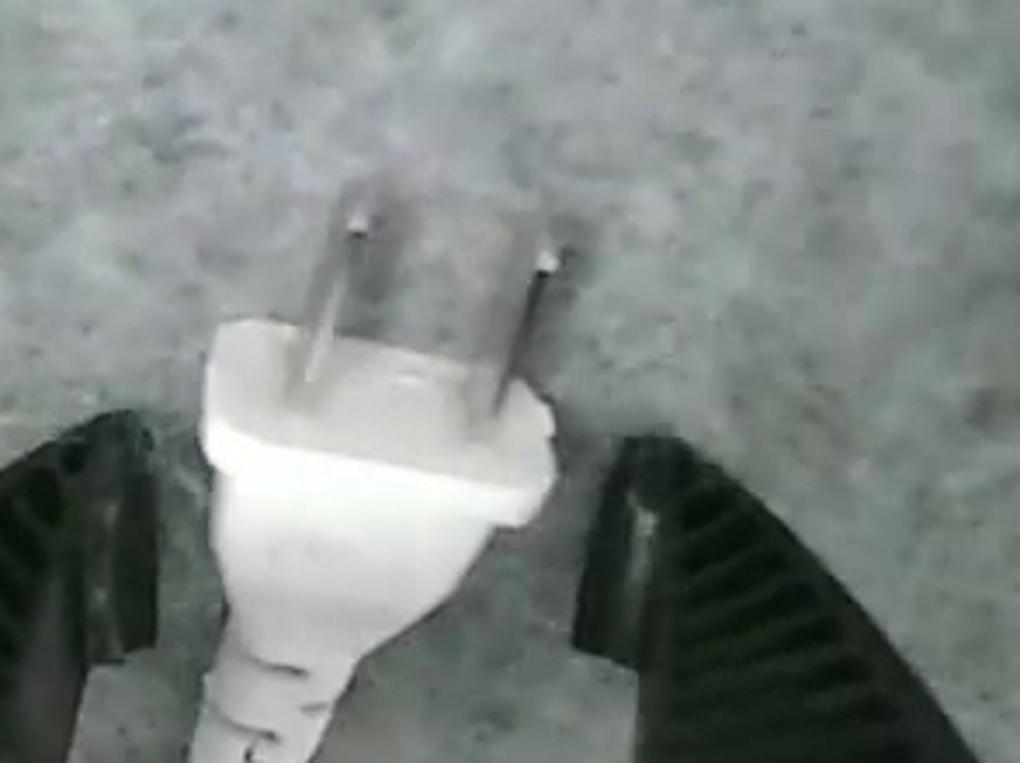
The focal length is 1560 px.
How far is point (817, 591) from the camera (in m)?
0.102
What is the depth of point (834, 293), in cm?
11.0
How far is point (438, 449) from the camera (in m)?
0.109
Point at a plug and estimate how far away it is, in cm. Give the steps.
Pixel: (369, 459)
Endpoints: (217, 491), (543, 501)
Apparent size = √((543 - 217)² + (501 - 491)²) = 326 px
Actual size ≈ 2.3 cm
Distance = focal length × actual size / apparent size = 1560 × 2.3 / 326 = 11.0 cm
